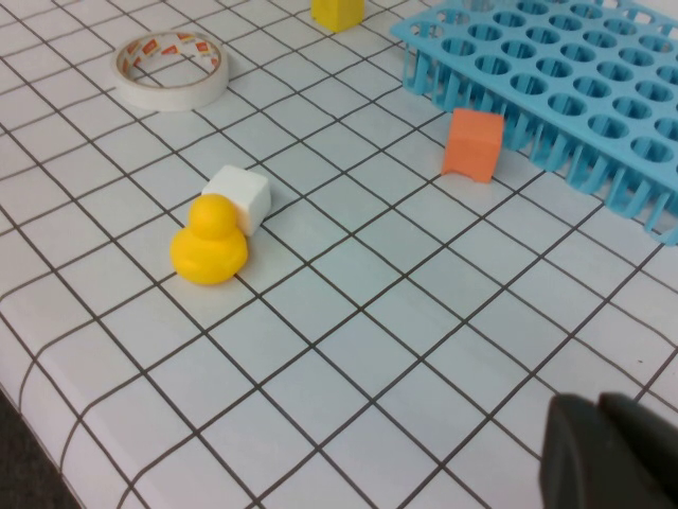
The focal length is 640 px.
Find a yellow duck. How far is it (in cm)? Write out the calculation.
Position in the image: (210, 242)
Opposite edges: (192, 281), (233, 207)
Span in pixels = √((233 − 192)² + (281 − 207)²) = 85 px
Actual span ≈ 5.2 cm
Depth = focal length × actual span ÷ span in pixels = 640 × 5.2 ÷ 85 = 39.2 cm
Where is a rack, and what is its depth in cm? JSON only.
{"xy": [551, 74], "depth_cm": 50.8}
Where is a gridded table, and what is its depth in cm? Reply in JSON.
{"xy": [350, 351], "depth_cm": 36.1}
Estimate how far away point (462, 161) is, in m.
0.46
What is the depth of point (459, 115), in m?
0.47
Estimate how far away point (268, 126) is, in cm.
51.4
